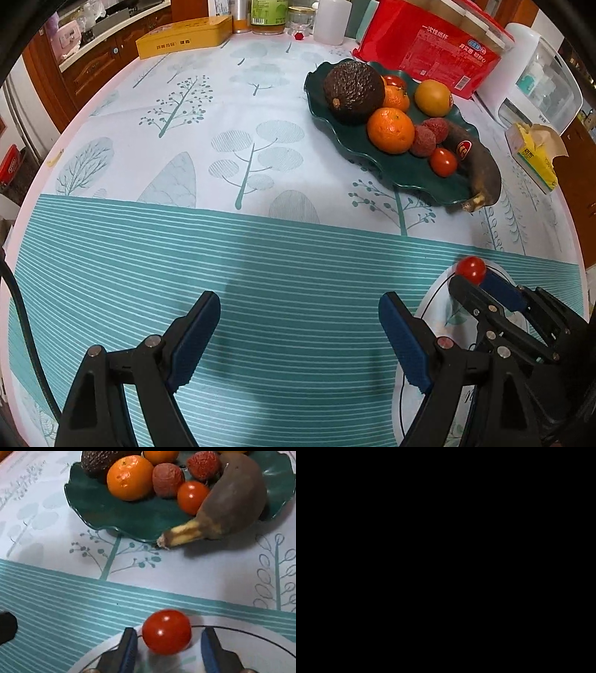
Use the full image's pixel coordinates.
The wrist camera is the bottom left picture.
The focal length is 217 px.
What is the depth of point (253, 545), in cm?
16.2
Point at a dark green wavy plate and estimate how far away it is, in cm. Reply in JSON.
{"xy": [97, 518], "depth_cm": 16.5}
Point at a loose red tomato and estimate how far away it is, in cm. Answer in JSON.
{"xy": [166, 632], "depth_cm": 11.1}
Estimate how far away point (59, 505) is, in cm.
21.5
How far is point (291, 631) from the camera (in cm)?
12.4
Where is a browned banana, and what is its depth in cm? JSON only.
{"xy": [233, 500], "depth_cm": 11.8}
